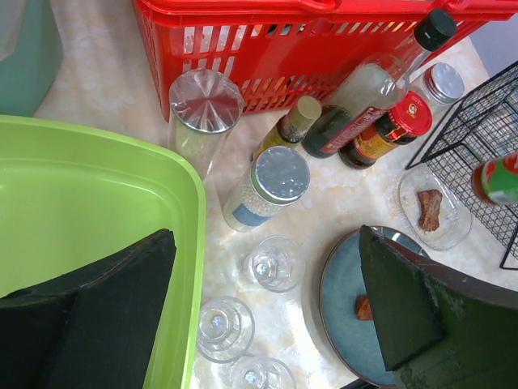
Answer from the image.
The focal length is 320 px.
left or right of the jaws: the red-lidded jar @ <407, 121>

right

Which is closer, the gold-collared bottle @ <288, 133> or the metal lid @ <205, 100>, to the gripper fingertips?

metal lid

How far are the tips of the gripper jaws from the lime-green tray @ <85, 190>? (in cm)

31.2

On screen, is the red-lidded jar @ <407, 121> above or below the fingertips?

above

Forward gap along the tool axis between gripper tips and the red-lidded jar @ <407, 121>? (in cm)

24.4

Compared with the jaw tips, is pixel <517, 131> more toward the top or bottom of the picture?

top

